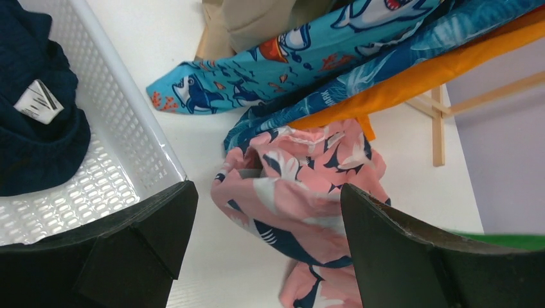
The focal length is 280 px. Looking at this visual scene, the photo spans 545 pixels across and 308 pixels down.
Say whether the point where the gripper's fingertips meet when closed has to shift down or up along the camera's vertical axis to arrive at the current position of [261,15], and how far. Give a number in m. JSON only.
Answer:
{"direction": "up", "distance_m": 0.151}

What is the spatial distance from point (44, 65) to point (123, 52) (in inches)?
5.77

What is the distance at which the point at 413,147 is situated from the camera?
2.129 feet

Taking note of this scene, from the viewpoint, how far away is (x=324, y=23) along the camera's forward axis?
0.246 meters

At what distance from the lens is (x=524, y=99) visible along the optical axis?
2.235ft

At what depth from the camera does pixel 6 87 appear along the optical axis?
231mm

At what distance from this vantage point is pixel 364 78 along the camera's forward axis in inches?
10.69

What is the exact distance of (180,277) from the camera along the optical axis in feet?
1.193

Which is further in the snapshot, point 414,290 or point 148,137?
point 148,137

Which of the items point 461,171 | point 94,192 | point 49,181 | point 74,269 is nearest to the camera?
point 74,269

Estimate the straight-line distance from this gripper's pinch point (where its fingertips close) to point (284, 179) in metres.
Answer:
0.028

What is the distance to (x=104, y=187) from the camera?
344 millimetres

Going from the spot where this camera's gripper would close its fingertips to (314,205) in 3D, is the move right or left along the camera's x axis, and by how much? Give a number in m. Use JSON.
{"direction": "right", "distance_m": 0.027}

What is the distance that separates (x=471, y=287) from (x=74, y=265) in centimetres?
8.2

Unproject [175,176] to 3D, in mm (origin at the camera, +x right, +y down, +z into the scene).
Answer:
(-104, 20, 289)

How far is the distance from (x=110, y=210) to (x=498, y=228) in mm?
882

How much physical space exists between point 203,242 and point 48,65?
0.268 m

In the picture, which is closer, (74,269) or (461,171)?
(74,269)

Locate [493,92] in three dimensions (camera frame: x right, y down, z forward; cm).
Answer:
(46.6, -13.9, 59.3)

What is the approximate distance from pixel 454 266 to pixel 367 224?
0.168 feet

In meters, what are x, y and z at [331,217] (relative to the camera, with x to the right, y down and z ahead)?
(0.033, 0.036, 0.166)

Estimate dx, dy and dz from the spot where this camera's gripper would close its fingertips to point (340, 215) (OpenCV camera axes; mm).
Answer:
(43, 18, 15)

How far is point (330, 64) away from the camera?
0.301 meters

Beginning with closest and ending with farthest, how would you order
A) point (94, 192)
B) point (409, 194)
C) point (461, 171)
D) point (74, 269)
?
point (74, 269) < point (94, 192) < point (409, 194) < point (461, 171)

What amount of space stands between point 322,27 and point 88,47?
0.245 m

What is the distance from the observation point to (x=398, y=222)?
89mm

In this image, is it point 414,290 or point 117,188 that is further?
point 117,188
